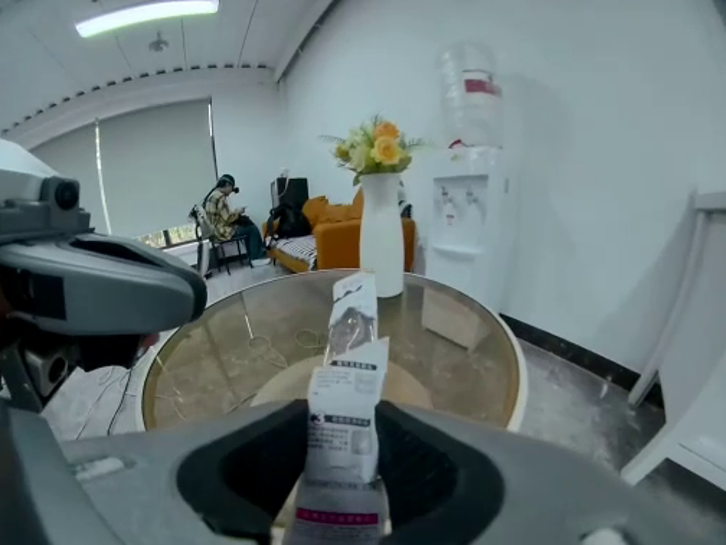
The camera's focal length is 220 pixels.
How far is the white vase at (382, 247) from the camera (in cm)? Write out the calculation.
Actual span ~ 23.7 cm
Edge pixels: (382, 173), (382, 296)
Apparent span = 296 - 173 = 123 px
Distance from the camera = focal length * actual span / apparent span = 220 * 23.7 / 123 = 42.4 cm
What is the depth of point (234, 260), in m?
3.045
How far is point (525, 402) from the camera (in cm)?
17.8
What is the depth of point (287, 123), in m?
2.716
